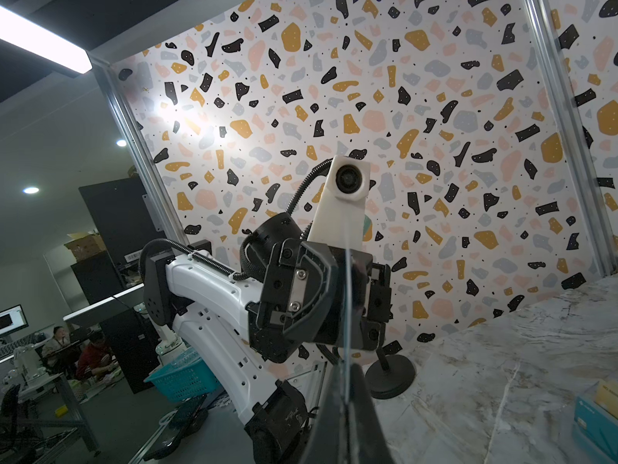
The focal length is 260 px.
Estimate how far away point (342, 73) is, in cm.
66.5
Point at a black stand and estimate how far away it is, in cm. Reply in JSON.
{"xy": [389, 376], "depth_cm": 56.2}
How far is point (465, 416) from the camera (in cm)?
42.3
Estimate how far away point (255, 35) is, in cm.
67.0
